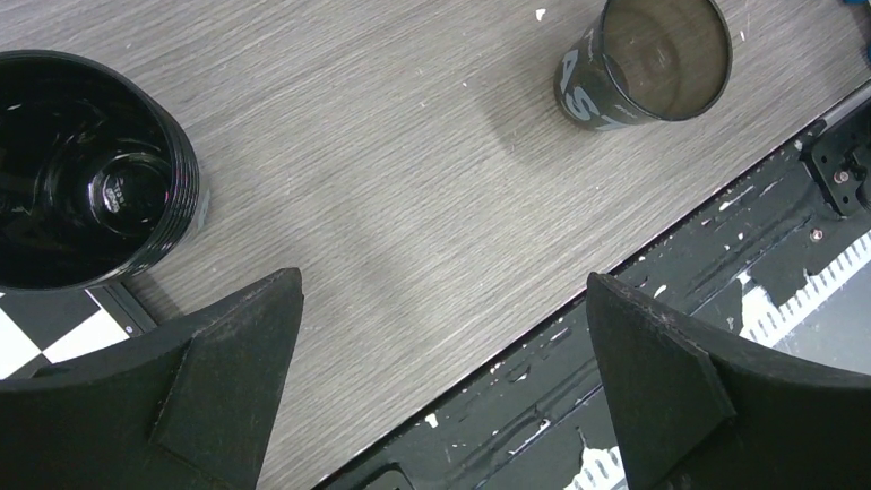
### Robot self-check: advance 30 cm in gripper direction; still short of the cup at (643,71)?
no

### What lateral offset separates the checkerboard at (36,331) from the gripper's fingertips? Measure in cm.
Estimate: 21.8 cm to the left.

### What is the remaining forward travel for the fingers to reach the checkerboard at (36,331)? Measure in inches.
Around 1.5 in forward.

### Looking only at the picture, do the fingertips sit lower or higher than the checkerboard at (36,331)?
In the picture, the fingertips appear higher than the checkerboard at (36,331).

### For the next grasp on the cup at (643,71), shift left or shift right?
I'm going with right.

